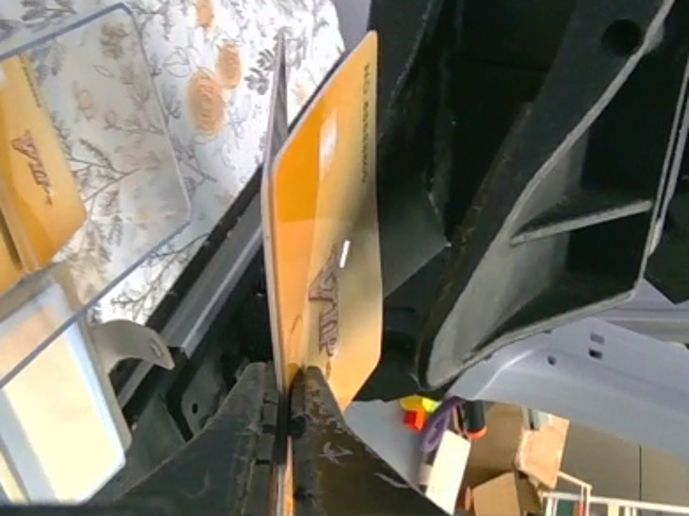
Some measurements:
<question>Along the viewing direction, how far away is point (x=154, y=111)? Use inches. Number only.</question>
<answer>16.1</answer>
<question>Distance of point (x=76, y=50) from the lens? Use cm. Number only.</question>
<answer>35.4</answer>
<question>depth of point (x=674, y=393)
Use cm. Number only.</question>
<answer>42.1</answer>
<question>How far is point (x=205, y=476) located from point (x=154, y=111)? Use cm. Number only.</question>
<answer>35.1</answer>
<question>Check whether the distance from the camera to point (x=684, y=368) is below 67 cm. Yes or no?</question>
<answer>Yes.</answer>
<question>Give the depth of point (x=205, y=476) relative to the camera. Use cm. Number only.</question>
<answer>8.7</answer>
